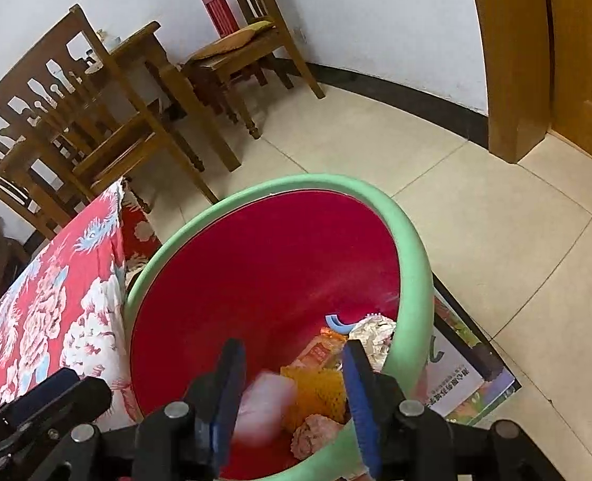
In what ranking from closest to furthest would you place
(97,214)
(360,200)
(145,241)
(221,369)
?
(221,369), (360,200), (97,214), (145,241)

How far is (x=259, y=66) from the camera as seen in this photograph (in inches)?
77.00

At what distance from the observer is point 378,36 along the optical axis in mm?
1011

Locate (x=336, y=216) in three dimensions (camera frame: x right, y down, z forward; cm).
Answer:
(3.3, -2.0, 26.6)

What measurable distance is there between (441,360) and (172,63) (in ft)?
7.987

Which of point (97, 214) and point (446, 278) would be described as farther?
point (446, 278)

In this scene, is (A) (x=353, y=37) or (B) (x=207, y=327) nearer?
(B) (x=207, y=327)

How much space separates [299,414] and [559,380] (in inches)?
21.39

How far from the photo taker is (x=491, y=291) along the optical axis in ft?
2.059

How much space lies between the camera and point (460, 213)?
79.0 cm

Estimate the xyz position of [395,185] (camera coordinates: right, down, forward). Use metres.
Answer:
(0.310, -0.175, 0.969)

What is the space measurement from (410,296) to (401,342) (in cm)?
2.3

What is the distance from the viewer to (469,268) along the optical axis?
2.255ft

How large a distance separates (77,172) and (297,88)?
127.2cm

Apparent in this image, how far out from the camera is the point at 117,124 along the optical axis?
89.6 cm

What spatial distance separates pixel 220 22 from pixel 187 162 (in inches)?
53.57

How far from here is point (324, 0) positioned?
3.546 feet

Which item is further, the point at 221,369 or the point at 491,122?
the point at 491,122

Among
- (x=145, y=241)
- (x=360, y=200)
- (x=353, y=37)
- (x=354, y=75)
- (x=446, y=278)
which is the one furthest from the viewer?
(x=354, y=75)

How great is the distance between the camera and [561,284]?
55.6 cm

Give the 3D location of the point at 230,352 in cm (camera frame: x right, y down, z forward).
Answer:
(-2.3, 3.8, 10.6)

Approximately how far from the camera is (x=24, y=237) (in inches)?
82.01

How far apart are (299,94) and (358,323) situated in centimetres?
156.2
